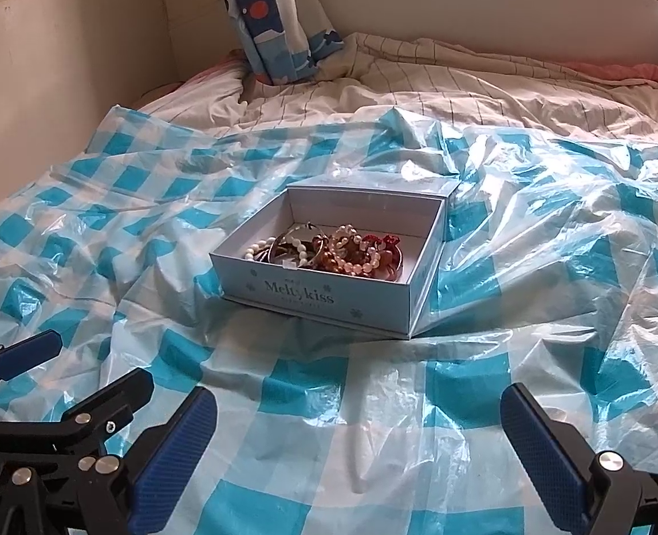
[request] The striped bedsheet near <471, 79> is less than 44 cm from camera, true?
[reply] nope
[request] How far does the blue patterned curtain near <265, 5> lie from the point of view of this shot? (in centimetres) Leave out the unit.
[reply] 76.8
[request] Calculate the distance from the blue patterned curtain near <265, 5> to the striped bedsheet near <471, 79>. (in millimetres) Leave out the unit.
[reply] 591
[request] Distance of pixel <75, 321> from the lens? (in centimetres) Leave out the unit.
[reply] 32.7
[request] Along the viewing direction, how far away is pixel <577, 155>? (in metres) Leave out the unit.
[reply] 0.425
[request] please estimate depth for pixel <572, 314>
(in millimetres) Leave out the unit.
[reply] 206
